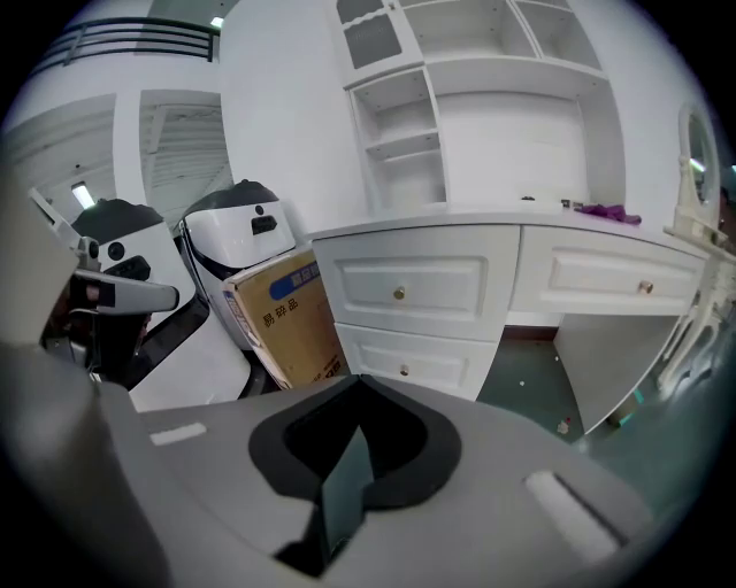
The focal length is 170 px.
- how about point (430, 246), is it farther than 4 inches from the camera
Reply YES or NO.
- YES
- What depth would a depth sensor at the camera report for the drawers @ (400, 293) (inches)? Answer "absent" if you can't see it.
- The drawers @ (400, 293) sits about 12.6 inches away.
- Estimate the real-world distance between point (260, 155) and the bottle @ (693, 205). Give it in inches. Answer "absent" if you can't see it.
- absent
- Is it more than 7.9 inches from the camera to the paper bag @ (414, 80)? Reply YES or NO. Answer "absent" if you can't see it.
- absent
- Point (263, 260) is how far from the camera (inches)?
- I'd estimate 31.0 inches.
